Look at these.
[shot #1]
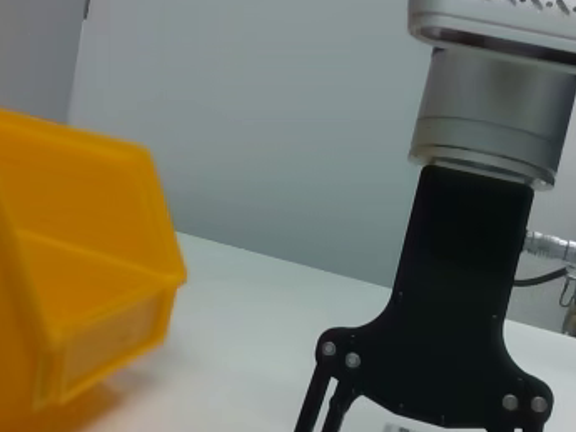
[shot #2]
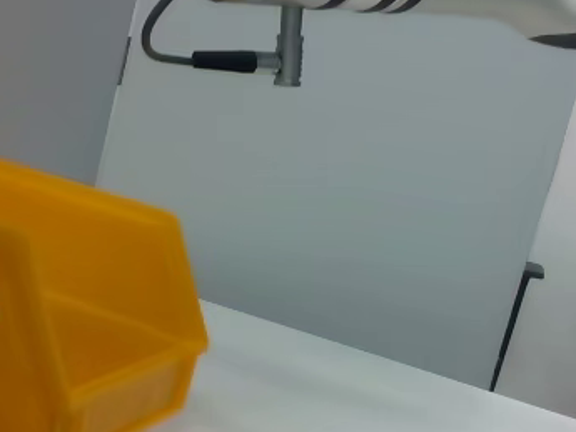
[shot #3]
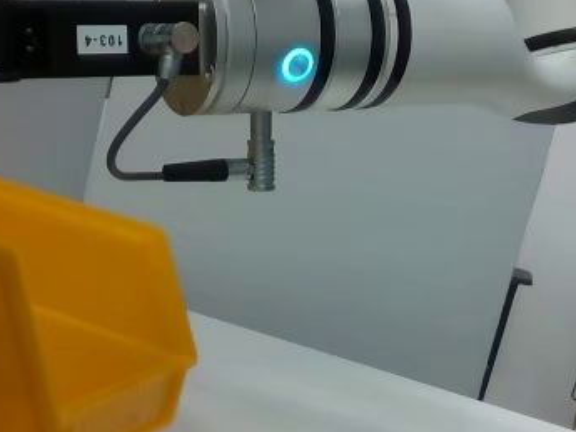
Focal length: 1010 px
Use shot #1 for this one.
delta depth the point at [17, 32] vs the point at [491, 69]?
Approx. 443 mm

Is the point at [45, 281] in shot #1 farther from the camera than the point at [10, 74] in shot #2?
No

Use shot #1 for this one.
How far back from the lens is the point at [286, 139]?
Approx. 913 mm

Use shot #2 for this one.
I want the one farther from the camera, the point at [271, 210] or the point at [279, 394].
The point at [271, 210]

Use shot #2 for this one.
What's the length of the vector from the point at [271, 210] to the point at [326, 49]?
Approx. 151 mm

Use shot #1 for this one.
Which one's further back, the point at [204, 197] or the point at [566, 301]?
The point at [566, 301]

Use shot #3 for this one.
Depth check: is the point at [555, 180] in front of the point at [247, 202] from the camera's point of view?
No

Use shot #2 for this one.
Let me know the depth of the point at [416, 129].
Approx. 904 mm

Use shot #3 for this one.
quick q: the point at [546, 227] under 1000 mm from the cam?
No

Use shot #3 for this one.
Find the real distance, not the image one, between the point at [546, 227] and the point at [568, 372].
Approx. 376 mm

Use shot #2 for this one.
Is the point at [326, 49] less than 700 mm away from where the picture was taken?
No

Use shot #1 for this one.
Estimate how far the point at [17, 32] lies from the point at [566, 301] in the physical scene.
Approx. 1982 mm

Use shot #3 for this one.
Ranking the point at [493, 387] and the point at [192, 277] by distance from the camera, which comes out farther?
The point at [493, 387]

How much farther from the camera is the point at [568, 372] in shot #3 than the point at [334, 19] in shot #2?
1768 mm

